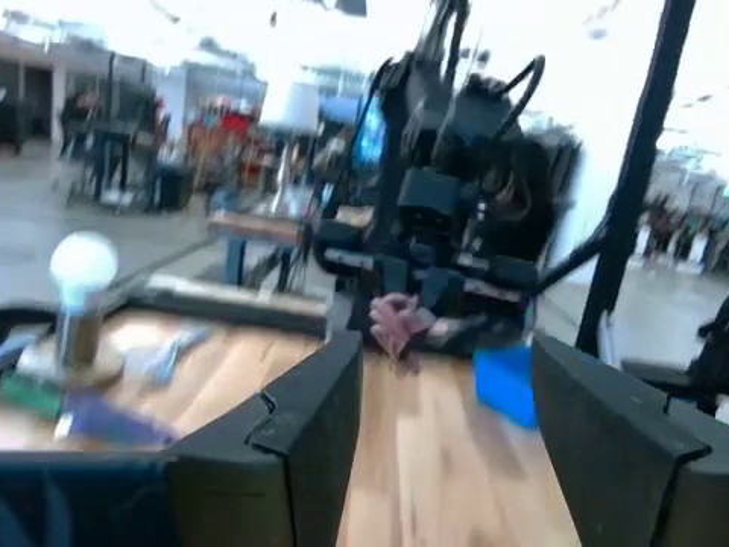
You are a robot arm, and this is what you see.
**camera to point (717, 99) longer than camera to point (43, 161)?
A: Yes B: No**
B

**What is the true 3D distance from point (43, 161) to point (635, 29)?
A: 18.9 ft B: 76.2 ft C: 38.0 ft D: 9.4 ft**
A

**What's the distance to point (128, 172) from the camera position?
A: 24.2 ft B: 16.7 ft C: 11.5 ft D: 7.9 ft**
B

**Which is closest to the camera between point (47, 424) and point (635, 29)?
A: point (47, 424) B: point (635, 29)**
A

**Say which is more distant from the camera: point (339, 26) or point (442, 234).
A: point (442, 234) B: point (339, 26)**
B

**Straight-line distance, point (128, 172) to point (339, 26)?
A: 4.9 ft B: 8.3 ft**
B

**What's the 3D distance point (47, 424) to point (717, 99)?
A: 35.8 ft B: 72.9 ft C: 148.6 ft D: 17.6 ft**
D

